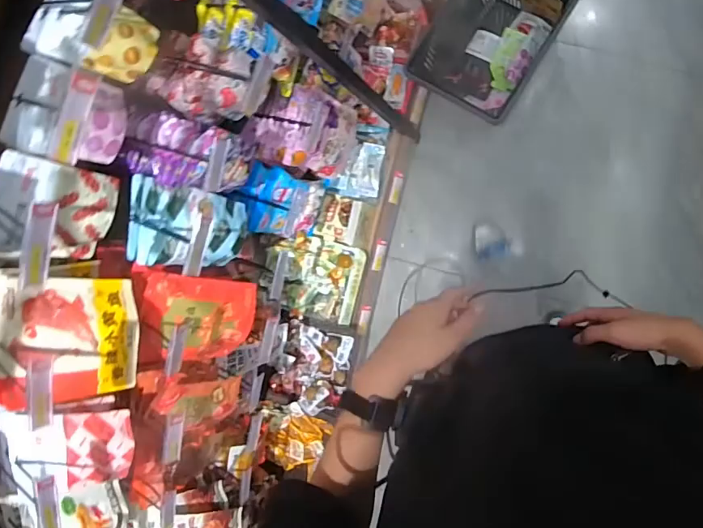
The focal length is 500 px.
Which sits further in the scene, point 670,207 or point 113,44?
point 670,207

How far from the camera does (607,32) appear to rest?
1289 mm

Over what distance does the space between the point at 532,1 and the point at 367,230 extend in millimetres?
870

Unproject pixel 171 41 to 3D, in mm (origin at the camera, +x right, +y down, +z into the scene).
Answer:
(-348, -386, 809)

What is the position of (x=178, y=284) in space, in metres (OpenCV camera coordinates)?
(-0.310, 0.041, 0.856)

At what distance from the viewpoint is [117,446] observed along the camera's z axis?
0.713 metres

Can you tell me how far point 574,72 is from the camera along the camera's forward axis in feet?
4.331

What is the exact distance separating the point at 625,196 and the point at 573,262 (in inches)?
10.46

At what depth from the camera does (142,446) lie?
885 mm

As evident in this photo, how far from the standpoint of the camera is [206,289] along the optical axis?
35.62 inches

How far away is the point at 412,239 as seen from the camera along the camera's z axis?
62.01 inches

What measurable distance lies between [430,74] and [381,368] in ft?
3.897

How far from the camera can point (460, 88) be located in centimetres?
145.6

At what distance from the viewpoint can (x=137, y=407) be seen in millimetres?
842

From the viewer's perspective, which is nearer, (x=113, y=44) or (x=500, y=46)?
(x=113, y=44)

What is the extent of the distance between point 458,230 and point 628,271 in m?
0.564

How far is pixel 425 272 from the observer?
4.995 feet

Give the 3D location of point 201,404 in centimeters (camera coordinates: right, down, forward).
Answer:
(-30.1, 27.5, 92.4)

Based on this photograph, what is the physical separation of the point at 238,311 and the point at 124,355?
281mm

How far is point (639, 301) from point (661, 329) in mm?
1062
